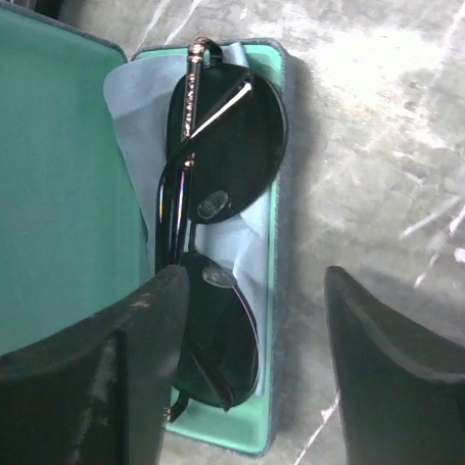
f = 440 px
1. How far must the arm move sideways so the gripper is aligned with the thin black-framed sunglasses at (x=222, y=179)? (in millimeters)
Left: 11mm.
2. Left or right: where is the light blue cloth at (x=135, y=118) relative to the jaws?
Left.
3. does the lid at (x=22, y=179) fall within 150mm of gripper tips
Yes.
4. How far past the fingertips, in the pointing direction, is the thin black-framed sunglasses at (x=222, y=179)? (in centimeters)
Around 3.2cm.
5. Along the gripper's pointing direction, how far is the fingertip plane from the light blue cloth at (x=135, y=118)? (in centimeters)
Around 5.0cm.
